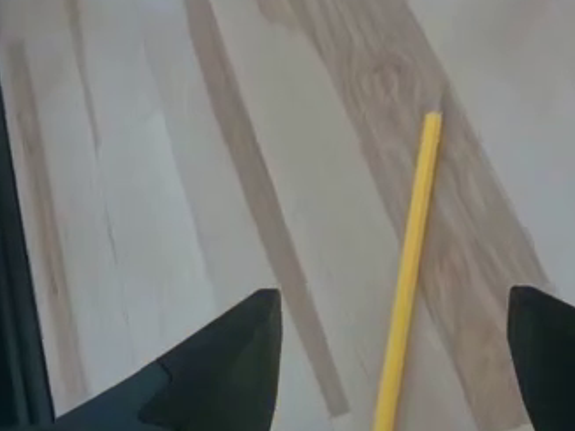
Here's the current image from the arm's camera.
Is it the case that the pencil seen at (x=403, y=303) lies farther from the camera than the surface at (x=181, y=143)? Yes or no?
no
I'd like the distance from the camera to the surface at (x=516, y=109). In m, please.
0.222
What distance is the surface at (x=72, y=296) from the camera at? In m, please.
0.293
